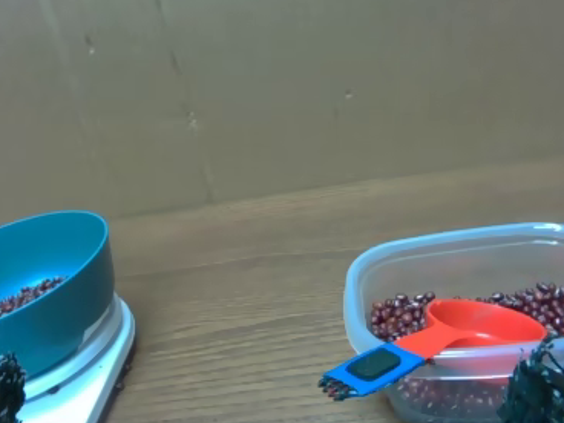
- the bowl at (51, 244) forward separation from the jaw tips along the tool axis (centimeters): 31.6
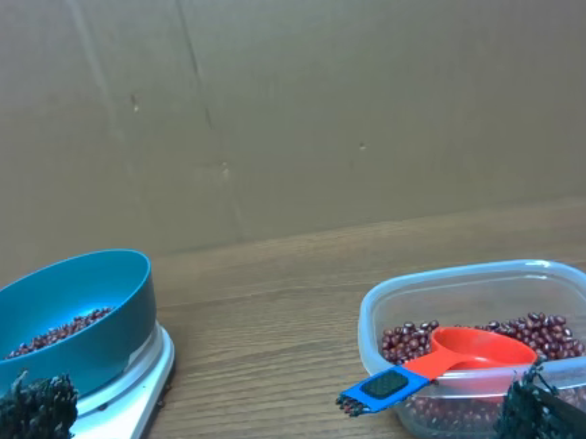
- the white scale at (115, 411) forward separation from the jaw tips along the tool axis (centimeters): 18.7
